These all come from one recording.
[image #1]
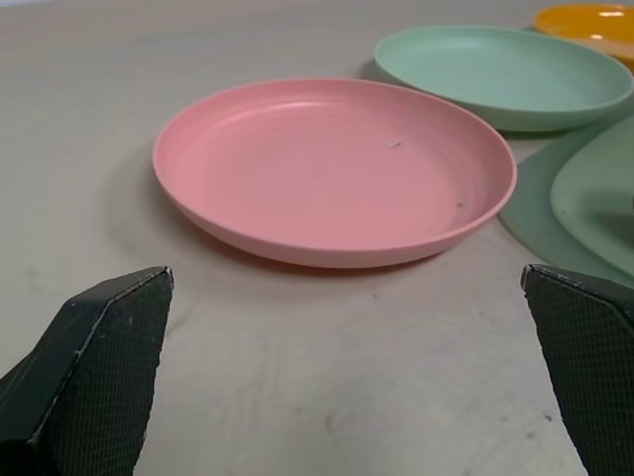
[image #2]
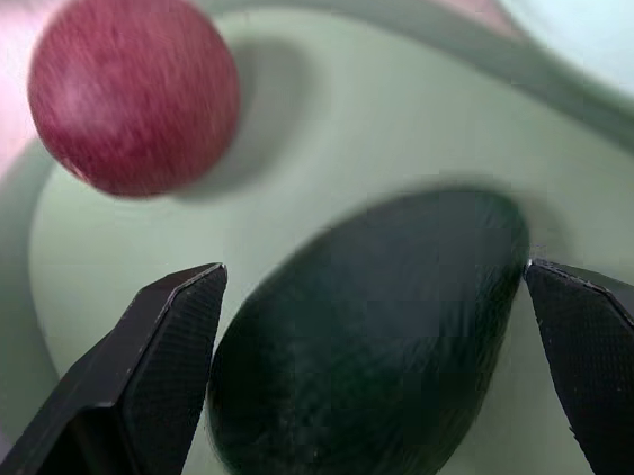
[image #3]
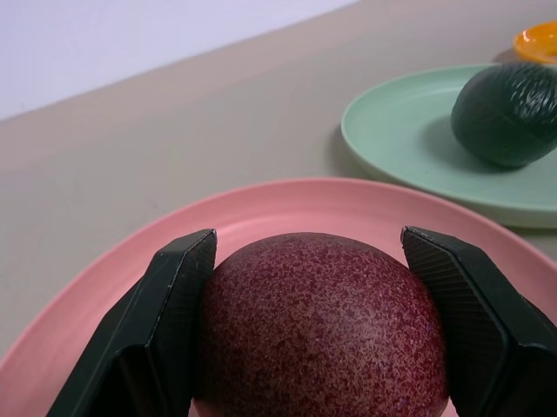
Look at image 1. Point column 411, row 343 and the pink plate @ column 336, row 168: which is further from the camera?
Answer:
The pink plate @ column 336, row 168.
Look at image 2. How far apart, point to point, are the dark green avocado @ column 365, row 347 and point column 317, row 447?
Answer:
1.8 cm.
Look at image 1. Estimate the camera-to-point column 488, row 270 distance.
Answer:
23.3 cm.
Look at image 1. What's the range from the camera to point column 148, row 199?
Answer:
26.5 cm.
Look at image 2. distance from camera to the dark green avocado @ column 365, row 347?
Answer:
7.7 cm.
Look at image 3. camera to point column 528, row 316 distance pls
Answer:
6.0 cm.
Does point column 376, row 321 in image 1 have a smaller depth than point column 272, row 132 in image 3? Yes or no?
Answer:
Yes.
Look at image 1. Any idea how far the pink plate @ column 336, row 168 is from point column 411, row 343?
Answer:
13.0 cm.
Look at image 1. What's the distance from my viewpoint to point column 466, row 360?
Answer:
19.1 cm.
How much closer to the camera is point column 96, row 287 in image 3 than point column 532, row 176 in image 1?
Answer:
14.4 cm.
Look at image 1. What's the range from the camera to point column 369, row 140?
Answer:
32.1 cm.
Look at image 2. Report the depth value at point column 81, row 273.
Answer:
15.4 cm.
